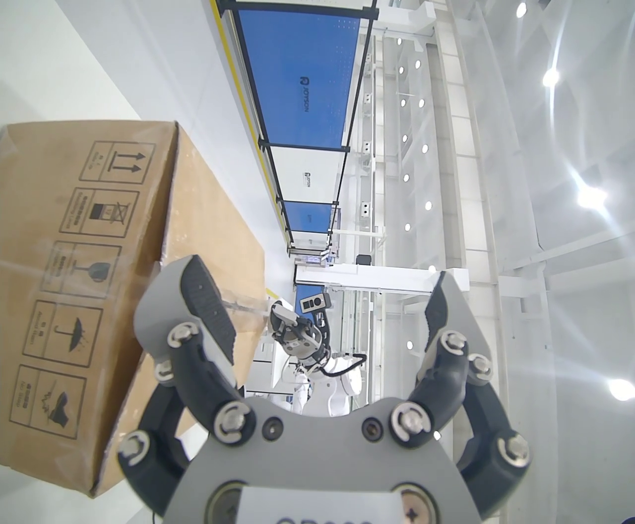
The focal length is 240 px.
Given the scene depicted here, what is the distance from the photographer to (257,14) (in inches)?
65.84

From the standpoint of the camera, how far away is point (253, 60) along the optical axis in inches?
79.45

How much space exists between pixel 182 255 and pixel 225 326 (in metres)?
0.094

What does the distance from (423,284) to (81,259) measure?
6.148 metres

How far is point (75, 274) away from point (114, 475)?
0.117m

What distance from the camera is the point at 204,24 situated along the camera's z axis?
1.476m

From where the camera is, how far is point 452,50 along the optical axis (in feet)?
17.080

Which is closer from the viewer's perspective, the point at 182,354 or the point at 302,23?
the point at 182,354

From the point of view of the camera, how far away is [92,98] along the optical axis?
24.4 centimetres

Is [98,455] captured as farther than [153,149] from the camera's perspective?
No

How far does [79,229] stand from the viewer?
14.1cm

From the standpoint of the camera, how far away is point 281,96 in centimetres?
235.2

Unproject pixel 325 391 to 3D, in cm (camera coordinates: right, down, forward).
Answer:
(0.3, 26.3, 47.8)

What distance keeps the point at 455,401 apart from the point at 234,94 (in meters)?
2.718

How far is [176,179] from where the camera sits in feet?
0.526

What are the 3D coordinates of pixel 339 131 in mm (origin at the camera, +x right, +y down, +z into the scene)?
(183, -1541, 2761)

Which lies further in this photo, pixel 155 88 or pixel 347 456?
pixel 155 88
